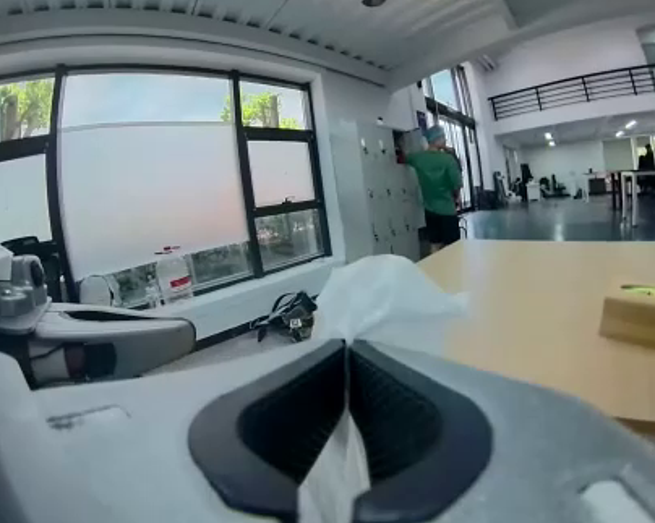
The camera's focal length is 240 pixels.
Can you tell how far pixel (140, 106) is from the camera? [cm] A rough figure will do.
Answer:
158 centimeters.
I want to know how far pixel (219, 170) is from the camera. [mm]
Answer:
2104 millimeters.
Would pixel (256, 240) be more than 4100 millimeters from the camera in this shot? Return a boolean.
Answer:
False
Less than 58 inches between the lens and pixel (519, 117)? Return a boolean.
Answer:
False
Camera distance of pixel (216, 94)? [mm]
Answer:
1934 millimeters.
